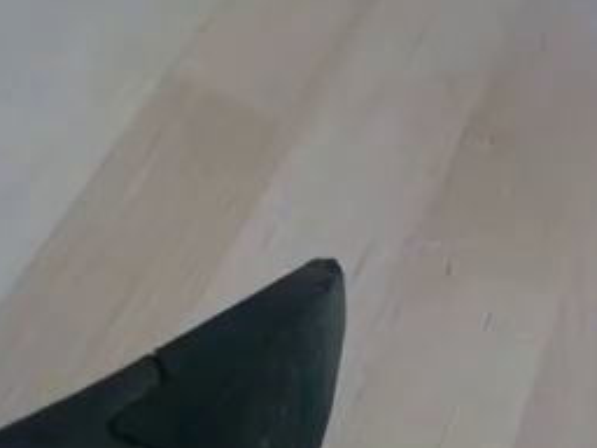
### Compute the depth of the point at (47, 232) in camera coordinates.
About 23.5 centimeters

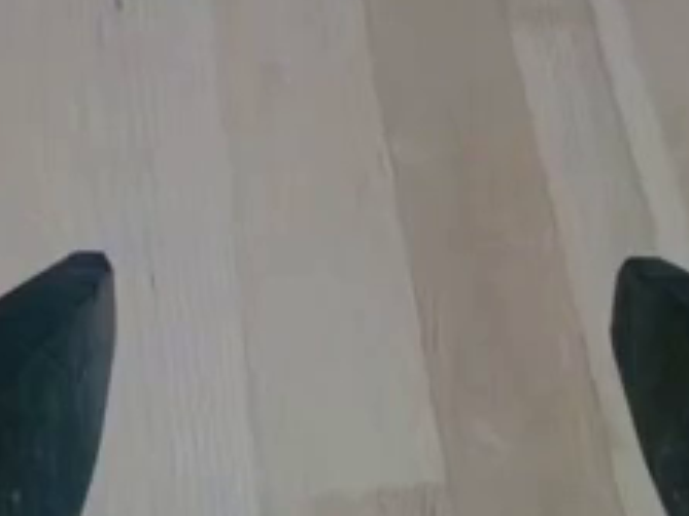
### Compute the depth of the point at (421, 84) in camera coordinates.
About 29.2 centimeters

